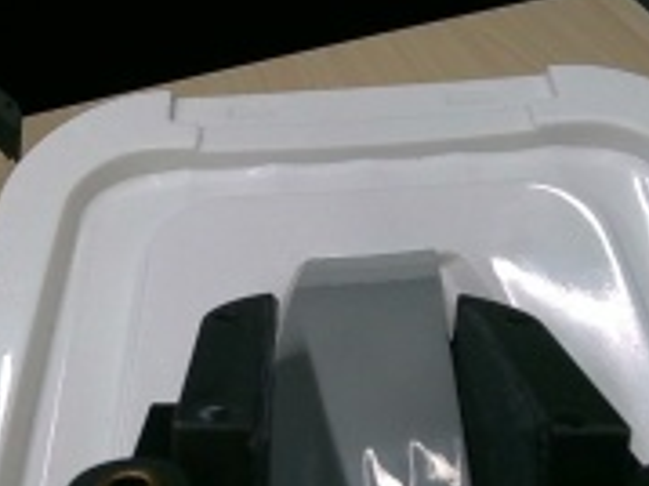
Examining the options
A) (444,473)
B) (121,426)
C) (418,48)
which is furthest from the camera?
(418,48)

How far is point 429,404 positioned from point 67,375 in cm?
8.3

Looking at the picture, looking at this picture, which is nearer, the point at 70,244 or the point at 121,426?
the point at 121,426

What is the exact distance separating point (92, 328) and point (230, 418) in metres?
0.090

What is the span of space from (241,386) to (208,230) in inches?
3.81

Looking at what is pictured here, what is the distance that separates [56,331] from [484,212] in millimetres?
95

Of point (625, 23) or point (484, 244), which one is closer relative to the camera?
point (484, 244)

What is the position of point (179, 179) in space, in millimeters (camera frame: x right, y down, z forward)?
(-34, -15, 184)

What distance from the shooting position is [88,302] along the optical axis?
0.522 ft

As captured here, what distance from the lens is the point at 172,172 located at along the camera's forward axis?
0.185 metres

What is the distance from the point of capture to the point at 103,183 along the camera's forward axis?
181 millimetres

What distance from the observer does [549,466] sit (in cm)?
7.1

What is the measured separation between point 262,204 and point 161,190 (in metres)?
0.024

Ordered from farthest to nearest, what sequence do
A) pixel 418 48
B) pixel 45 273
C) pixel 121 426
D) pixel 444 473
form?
pixel 418 48 > pixel 45 273 > pixel 121 426 > pixel 444 473

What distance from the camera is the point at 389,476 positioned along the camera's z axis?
0.083 m

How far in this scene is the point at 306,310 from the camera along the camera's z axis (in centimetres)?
10.0

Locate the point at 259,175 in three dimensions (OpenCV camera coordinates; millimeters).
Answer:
(-15, -15, 185)

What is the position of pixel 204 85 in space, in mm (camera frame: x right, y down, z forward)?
(-79, -103, 523)

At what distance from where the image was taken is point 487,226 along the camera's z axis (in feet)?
0.573

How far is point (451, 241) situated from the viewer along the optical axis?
172 mm

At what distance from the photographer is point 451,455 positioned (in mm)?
85

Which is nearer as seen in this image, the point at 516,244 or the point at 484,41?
the point at 516,244

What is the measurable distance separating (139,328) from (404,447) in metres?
0.079
